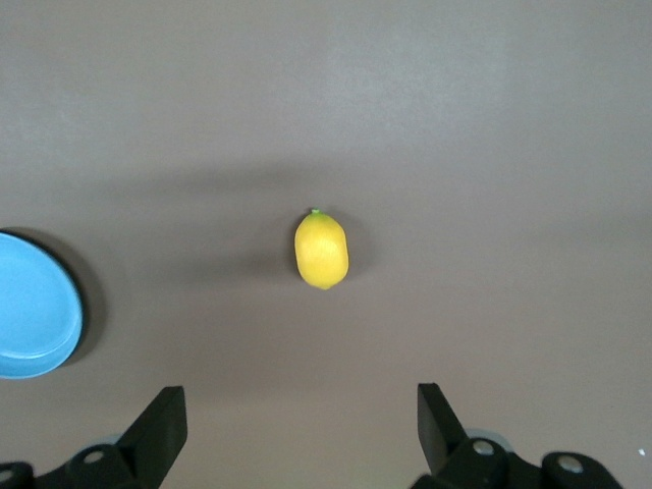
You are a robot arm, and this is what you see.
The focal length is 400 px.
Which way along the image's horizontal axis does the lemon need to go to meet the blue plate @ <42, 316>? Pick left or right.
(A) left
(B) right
A
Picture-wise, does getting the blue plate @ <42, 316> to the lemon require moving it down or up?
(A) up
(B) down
A
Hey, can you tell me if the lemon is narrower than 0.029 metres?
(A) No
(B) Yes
A
